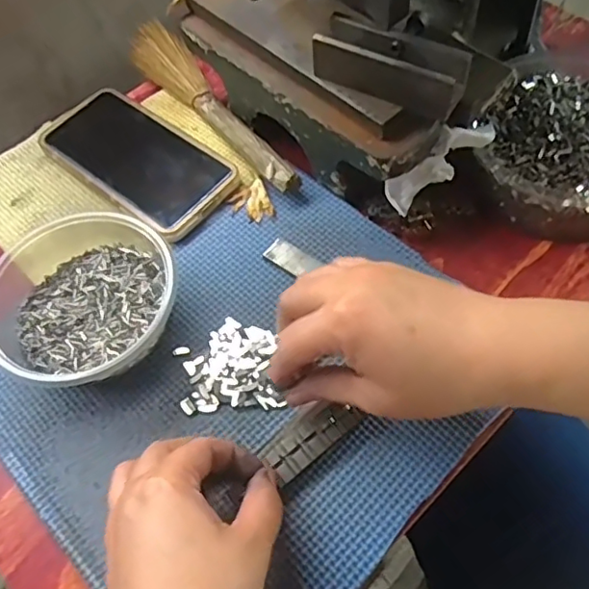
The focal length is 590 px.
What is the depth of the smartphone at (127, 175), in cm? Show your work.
Edges: (66, 113), (212, 212)
Actual size across the view ≈ 13.4 cm
Size in pixels = √((212 − 66)² + (212 − 113)²) = 176 px
Distance from the camera = focal length × actual size ÷ size in pixels = 590 × 13.4 ÷ 176 = 44.9 cm
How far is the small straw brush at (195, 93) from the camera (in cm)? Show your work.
Edges: (138, 28), (298, 188)
Actual size across the view ≈ 17.7 cm
Size in pixels = √((298 − 138)² + (188 − 28)²) = 226 px
Distance from the camera = focal length × actual size ÷ size in pixels = 590 × 17.7 ÷ 226 = 46.2 cm
